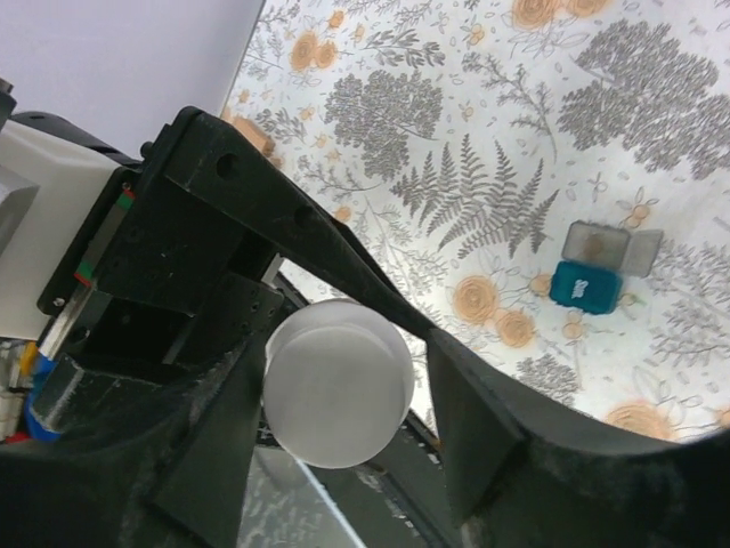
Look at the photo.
camera-nearest of the cap at [339, 383] and the teal box at [585, 285]: cap
the spot at [236, 283] or the spot at [454, 299] nearer camera: spot at [236, 283]
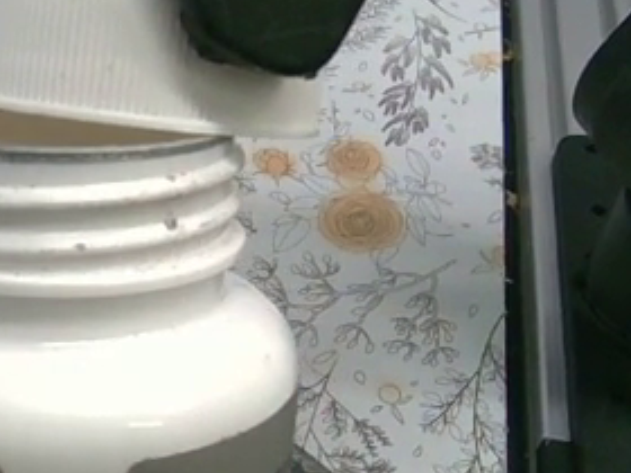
camera-nearest of the spot at [478, 332] and the spot at [107, 395]: spot at [107, 395]
the white bottle at [59, 347] or the spot at [544, 109] nearer camera: white bottle at [59, 347]
